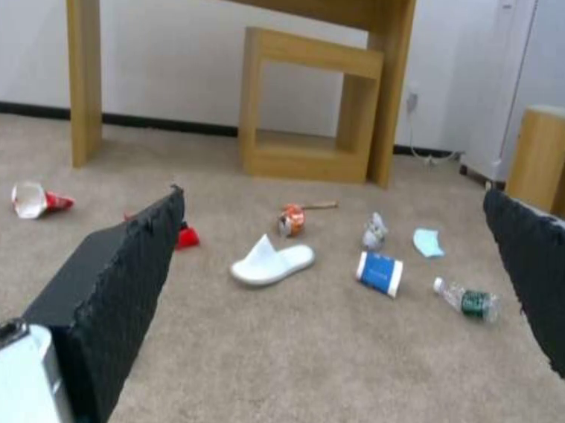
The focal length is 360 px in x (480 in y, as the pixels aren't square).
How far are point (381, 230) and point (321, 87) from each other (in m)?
1.182

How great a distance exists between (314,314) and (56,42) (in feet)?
5.743

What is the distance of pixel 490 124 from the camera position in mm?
1991

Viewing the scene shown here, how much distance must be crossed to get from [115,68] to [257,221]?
3.995 ft

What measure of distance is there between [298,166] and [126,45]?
3.500 feet

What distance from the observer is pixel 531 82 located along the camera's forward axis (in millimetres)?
1839

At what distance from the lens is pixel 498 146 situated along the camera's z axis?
1.940 metres

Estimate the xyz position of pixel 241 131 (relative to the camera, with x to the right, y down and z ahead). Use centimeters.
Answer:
(-20.3, -30.3, 181.0)

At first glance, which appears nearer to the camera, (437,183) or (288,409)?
(288,409)

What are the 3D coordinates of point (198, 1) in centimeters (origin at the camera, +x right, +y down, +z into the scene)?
(-45.2, -85.4, 193.8)

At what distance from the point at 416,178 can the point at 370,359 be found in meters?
1.422

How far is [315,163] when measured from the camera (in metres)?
1.654

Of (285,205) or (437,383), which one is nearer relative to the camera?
(437,383)

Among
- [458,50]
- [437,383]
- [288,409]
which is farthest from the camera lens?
[458,50]

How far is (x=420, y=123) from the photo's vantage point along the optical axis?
2.415m

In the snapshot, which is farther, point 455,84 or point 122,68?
point 455,84

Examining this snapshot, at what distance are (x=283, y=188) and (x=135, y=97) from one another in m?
1.001

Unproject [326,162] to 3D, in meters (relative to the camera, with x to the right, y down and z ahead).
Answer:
(0.209, -0.175, 1.666)

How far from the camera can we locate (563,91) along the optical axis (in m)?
1.871

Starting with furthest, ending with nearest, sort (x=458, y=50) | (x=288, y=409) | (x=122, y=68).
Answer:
1. (x=458, y=50)
2. (x=122, y=68)
3. (x=288, y=409)

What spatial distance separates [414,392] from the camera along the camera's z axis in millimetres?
691

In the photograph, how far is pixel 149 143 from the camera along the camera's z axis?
71.43 inches

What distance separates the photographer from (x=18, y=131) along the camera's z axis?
65.75 inches
